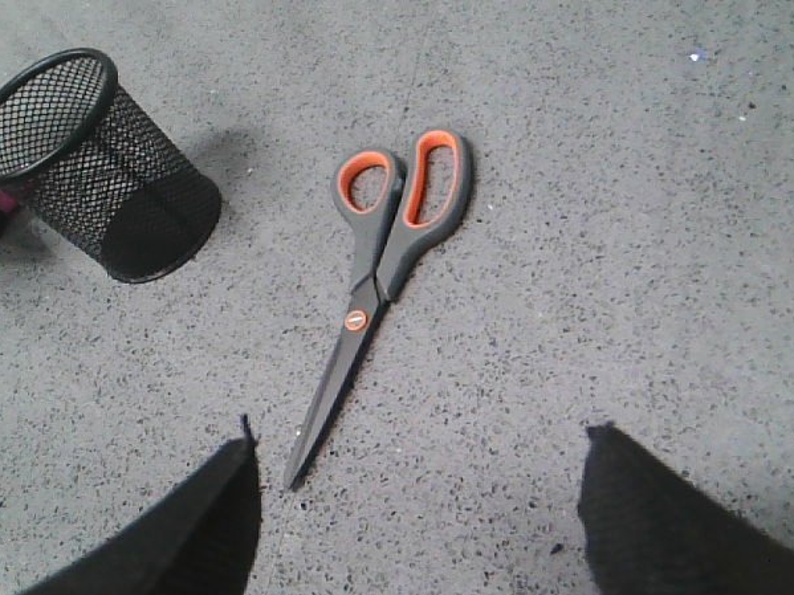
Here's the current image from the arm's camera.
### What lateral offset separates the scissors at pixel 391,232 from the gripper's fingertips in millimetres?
left by 14 mm

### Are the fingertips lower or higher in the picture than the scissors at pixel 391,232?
lower

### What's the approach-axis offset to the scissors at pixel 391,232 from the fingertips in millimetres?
217 mm

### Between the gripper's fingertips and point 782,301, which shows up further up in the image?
point 782,301

